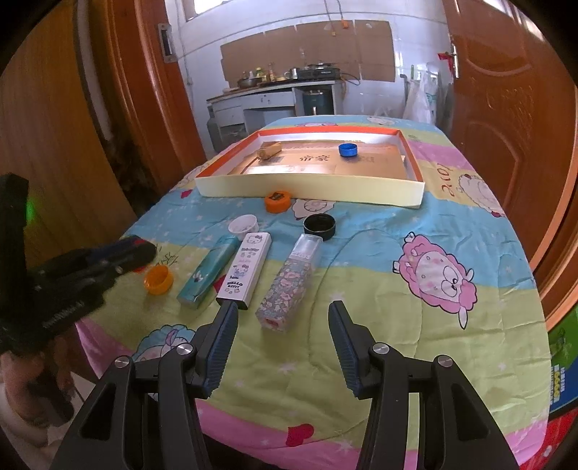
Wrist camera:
<question>Tell me the distance from the camera to the flowered slim box at 289,286. In millimetres, please.</question>
<answer>~151mm.</answer>
<question>width of the flowered slim box at 289,286? In millimetres, please.</question>
<answer>~23mm.</answer>
<question>If I drew a straight line from the white Hello Kitty box at 246,269 to the teal slim box at 208,271, how long would it be? In millimetres, please.</question>
<answer>~36mm.</answer>
